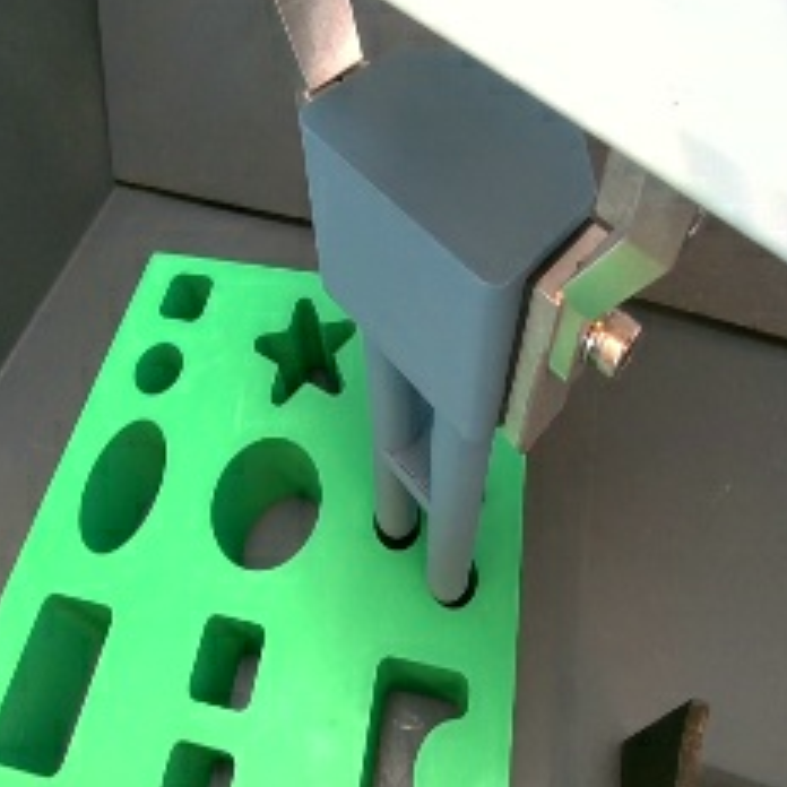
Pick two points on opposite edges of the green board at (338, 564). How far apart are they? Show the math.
Real size ≈ 22.9 cm
Endpoints: (24, 549), (518, 573)
Size in pixels = √((518 - 24)² + (573 - 549)²) = 495 px
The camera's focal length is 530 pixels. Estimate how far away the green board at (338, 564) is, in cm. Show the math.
Distance from the camera = focal length × real size / size in pixels = 530 × 22.9 / 495 = 24.5 cm
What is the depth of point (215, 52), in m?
0.383
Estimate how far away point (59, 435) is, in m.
0.332
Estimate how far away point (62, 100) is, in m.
0.383
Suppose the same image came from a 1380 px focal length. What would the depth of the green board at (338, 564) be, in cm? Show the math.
Distance from the camera = focal length × real size / size in pixels = 1380 × 22.9 / 495 = 63.8 cm
